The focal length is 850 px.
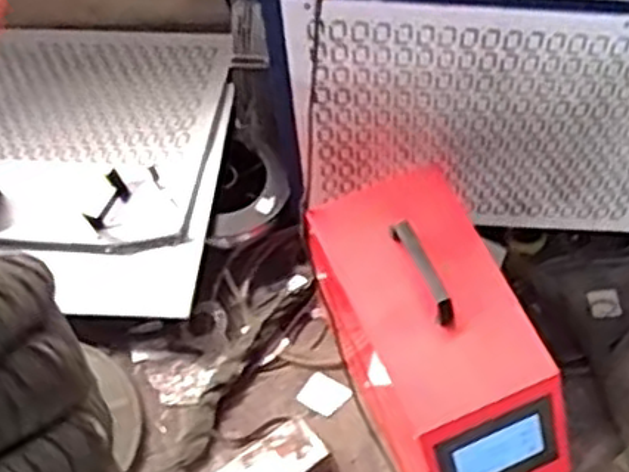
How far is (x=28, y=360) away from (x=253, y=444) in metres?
1.369

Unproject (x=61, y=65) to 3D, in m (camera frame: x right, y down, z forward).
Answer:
(-0.571, -0.381, 2.157)

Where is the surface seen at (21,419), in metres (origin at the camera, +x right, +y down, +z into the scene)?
(-0.078, 0.050, 0.239)

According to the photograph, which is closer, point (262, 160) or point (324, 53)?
point (324, 53)

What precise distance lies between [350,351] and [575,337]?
471mm

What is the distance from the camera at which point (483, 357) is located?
4.310 ft

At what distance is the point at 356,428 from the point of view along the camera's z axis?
1652mm

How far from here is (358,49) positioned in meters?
1.458

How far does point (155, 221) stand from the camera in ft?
5.951

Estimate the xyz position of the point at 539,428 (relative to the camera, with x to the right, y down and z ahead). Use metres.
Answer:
(0.366, 0.312, 1.330)

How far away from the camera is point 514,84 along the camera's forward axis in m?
1.488

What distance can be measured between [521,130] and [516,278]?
0.380 m

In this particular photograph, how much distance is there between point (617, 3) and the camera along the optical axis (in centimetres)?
131.9

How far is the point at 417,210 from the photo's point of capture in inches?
57.07

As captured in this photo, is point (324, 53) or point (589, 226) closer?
point (324, 53)

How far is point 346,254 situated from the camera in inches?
57.68

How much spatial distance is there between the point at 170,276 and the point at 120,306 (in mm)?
114

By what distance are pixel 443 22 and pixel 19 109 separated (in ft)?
3.286

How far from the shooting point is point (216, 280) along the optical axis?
1.809 m

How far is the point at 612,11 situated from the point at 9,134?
49.88 inches
